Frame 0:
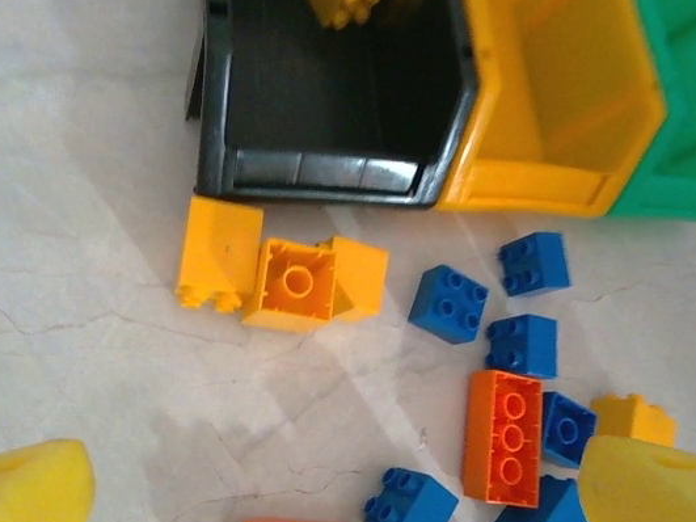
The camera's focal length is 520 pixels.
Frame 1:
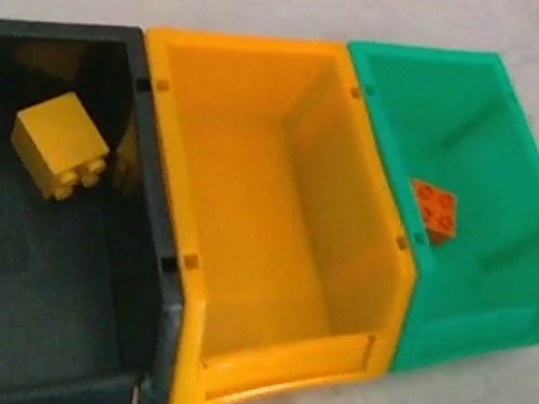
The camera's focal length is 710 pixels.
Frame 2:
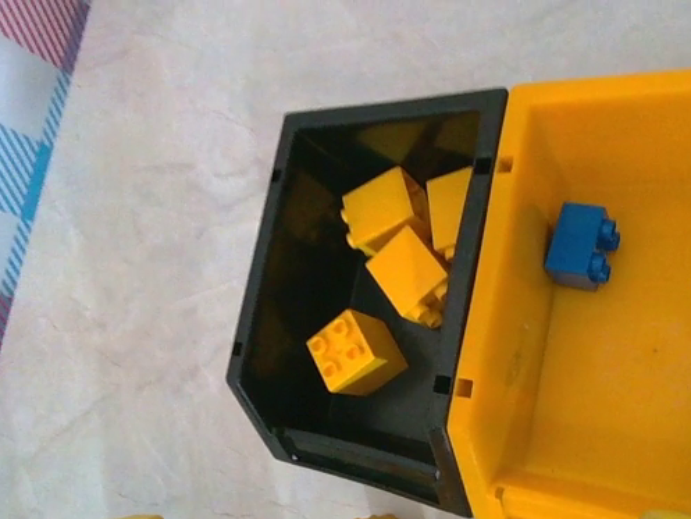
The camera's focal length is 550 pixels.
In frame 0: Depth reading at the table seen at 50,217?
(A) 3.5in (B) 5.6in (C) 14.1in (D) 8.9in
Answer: (D)
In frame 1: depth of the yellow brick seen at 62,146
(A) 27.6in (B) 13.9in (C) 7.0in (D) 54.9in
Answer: (B)
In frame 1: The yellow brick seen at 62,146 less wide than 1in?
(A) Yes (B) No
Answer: (B)
